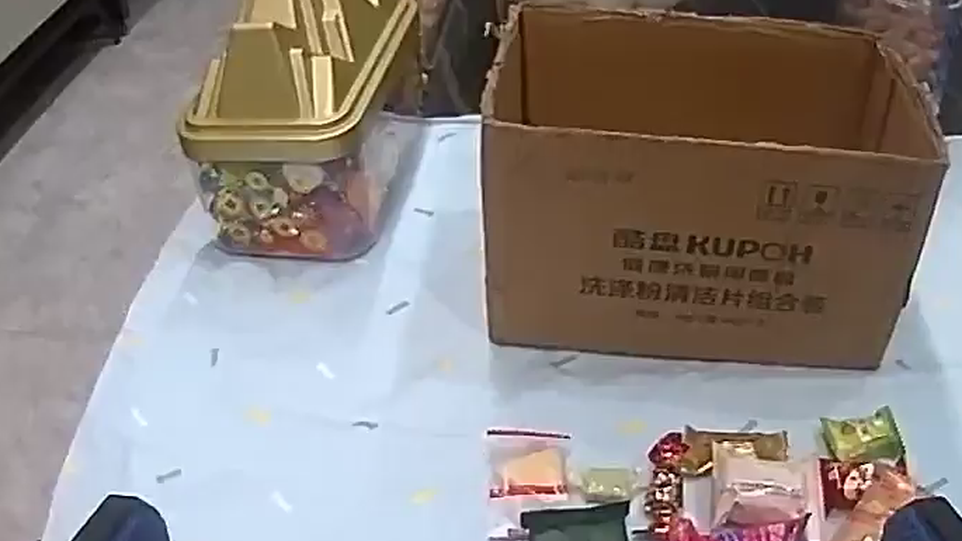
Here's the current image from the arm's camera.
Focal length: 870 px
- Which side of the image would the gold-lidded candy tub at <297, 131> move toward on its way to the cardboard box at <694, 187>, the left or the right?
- Right
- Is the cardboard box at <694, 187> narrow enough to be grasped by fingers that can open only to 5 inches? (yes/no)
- No
